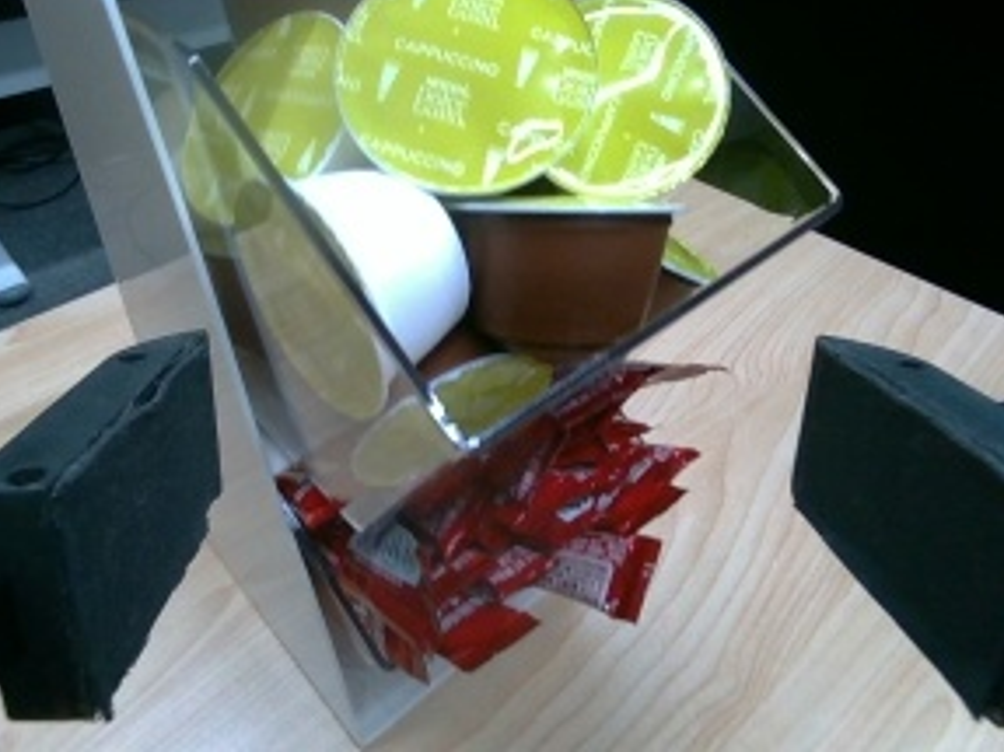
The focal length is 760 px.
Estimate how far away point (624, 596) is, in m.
0.225
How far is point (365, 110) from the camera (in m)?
0.153
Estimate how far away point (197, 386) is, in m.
0.093
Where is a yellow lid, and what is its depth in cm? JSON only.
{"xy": [467, 64], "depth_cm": 15.3}
